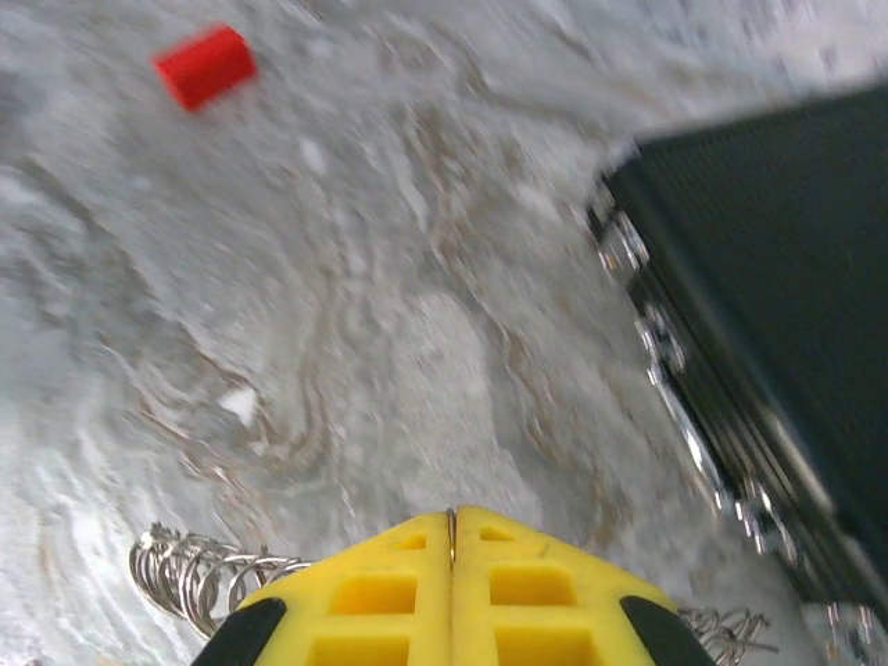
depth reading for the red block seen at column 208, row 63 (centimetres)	37.2
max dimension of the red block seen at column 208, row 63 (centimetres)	6.2
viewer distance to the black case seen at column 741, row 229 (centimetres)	26.0
